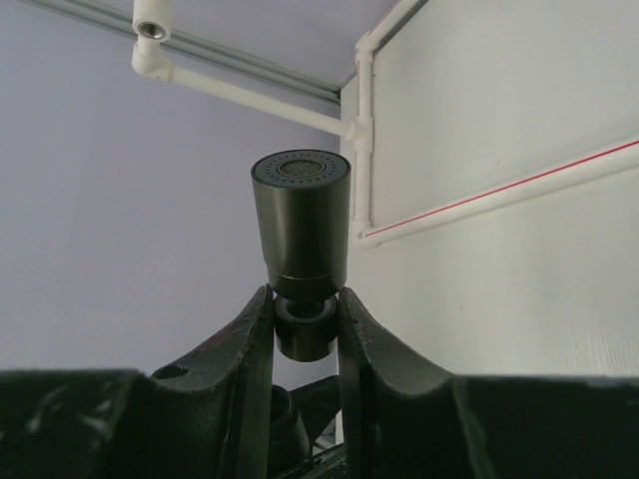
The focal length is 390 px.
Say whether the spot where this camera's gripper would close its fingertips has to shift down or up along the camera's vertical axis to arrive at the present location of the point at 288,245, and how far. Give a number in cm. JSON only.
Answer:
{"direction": "up", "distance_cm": 1.9}

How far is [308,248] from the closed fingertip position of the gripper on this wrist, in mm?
44

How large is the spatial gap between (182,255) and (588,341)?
1.947ft

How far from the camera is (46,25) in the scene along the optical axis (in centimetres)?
65.4

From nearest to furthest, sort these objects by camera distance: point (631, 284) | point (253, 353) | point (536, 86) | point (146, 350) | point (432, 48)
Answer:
point (253, 353) → point (631, 284) → point (536, 86) → point (432, 48) → point (146, 350)

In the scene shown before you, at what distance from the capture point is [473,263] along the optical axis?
1.520ft

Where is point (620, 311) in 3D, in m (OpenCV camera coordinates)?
(0.250, 0.057, 0.320)

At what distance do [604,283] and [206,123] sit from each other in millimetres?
681

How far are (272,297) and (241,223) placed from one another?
63.5cm

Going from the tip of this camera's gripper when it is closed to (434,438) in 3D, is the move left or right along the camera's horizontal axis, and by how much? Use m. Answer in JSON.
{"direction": "right", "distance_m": 0.016}

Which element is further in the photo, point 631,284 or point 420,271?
point 420,271

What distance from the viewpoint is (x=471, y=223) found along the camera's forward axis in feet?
1.56

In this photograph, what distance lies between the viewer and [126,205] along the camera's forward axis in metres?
0.66

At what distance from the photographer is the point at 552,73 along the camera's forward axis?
407mm

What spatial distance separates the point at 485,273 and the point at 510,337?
2.98 inches

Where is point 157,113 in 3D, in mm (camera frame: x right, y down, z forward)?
(-298, -238, 713)

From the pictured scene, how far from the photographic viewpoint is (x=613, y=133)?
0.35 metres

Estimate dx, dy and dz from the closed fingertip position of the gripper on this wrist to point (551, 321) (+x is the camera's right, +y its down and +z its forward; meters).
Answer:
(0.225, 0.055, 0.221)

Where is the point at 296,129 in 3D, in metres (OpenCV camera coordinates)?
(-0.051, -0.246, 0.847)

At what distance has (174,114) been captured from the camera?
2.389 ft

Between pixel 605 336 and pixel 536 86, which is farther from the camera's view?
pixel 536 86

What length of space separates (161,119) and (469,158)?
54.3 centimetres

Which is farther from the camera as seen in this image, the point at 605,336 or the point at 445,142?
the point at 445,142

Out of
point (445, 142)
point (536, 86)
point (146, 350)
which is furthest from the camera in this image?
point (146, 350)

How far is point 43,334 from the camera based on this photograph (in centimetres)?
57.2

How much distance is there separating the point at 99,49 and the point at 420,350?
2.417ft

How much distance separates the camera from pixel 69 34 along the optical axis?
0.67 meters
